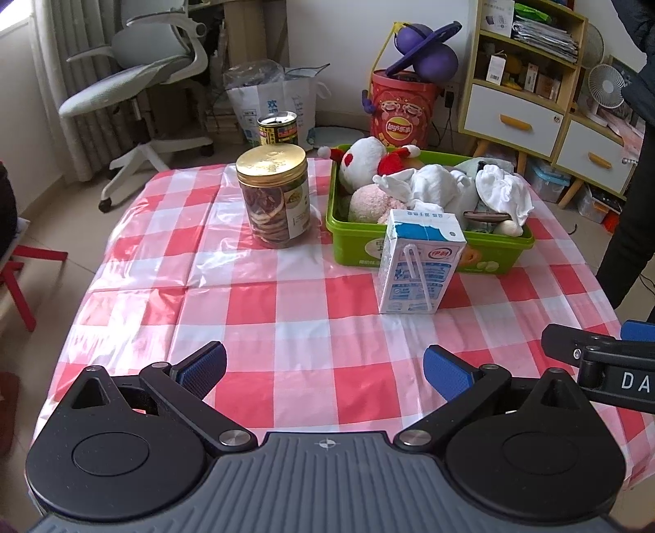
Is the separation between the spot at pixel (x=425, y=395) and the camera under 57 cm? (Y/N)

Y

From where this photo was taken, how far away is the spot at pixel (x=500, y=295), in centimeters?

Along the camera's viewing axis, the spot at pixel (x=500, y=295) is 33.0 cm out.

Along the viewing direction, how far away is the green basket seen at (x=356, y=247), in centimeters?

From the viewpoint of this photo, the green basket seen at (x=356, y=247) is 33.8 cm away.

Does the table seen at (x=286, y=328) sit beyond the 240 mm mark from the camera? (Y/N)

Y

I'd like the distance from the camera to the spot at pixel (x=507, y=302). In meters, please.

The spot at pixel (x=507, y=302) appears at a camera distance of 0.323 m.

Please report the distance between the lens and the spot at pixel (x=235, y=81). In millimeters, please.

Measured from the camera, the spot at pixel (x=235, y=81) is 967 mm away.

